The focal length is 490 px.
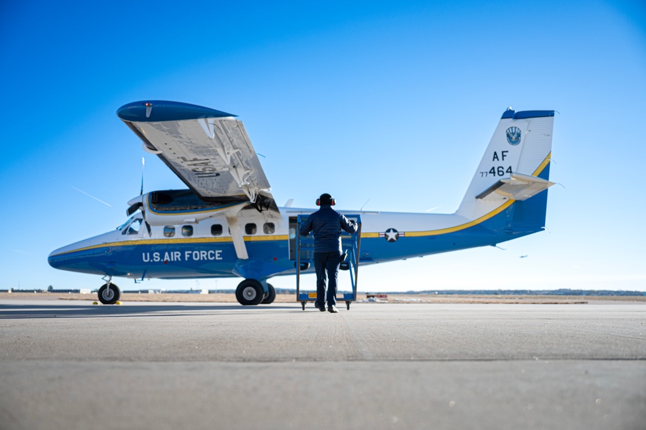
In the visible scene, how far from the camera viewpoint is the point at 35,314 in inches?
360

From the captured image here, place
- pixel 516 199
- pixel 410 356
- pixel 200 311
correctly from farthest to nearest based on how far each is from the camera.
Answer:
pixel 516 199 → pixel 200 311 → pixel 410 356

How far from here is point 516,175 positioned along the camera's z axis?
552 inches

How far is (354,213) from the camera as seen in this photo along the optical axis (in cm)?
1565

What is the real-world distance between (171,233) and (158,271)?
1449 millimetres

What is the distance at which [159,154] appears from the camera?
12398mm

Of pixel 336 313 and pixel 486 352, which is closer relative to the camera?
pixel 486 352

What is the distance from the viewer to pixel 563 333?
174 inches

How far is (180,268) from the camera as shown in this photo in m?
16.2

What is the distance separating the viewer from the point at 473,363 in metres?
2.54

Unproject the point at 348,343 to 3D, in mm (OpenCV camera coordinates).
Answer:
(186, 949, 3590)

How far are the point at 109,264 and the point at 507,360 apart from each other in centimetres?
1609

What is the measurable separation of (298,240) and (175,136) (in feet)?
12.8

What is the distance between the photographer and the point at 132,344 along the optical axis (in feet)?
11.7

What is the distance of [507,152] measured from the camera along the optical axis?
16.0 meters

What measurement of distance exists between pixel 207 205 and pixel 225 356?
12.2 m

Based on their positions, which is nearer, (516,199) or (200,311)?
(200,311)

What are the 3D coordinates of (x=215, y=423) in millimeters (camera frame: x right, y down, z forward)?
(-317, 615, 1438)

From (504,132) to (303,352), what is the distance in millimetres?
14871

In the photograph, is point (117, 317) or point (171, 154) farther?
point (171, 154)

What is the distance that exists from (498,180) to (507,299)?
108 ft

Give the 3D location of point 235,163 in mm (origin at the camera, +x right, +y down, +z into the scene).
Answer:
(-2287, -1355, 12750)

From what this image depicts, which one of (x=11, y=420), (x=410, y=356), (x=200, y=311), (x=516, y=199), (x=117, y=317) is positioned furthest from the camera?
(x=516, y=199)
